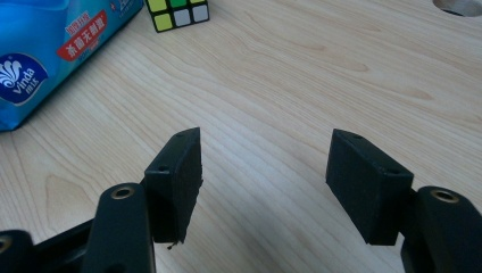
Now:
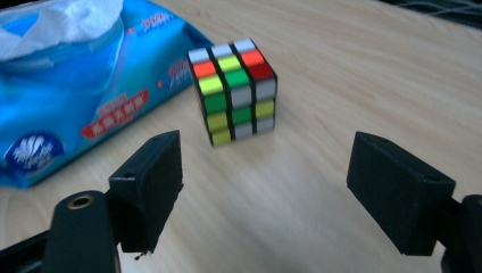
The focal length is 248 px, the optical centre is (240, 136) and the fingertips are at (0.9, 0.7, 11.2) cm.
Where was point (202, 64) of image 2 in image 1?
out of view
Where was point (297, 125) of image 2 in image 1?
[228, 17]
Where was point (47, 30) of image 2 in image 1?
out of view
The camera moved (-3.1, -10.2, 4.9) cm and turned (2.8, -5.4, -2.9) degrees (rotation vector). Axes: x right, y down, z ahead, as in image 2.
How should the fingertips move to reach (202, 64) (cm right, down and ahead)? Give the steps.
In image 1: out of view, so can't triangulate
Estimated depth: about 18.3 cm
Right of the camera = (x - centre x) * depth / focal length = (202 - 240) * 18.3 / 248 = -2.8 cm
Down from the camera = (y - centre y) * depth / focal length = (64 - 136) * 18.3 / 248 = -5.3 cm
From the fingertips = (right, down, depth) - fingertips = (-2.8, -5.3, 18.3) - (0.9, 0.7, 11.2) = (-3.7, -6.0, 7.1) cm
Between the fingers? no
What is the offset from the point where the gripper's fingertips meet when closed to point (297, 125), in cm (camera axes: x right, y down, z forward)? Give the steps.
In image 1: (228, 17)
Lens distortion: small
Corrected for the turn = (228, 17) rotated by (-2.8, 5.4, 2.9) degrees = (257, 32)
Disparity in y = 32 - 125 = -93 px
Pixels from centre = 32 - 136 = -104 px
Depth = (focal length * move down - pixels from centre * move ahead) / disparity = (248 * (-10.2) - (-104) * 4.9) / (-93) = (-2529.6 - (-509.6)) / (-93) = -2020 / (-93) = 21.7 cm
Right of the camera = (x - centre x) * depth / focal length = (297 - 240) * 21.7 / 248 = 5.0 cm
Down from the camera = (y - centre y) * depth / focal length = (125 - 136) * 21.7 / 248 = -1.0 cm
From the fingertips = (right, down, depth) - fingertips = (5.0, -1.0, 21.7) - (0.9, 0.7, 11.2) = (4.1, -1.7, 10.5) cm
Between the fingers? no
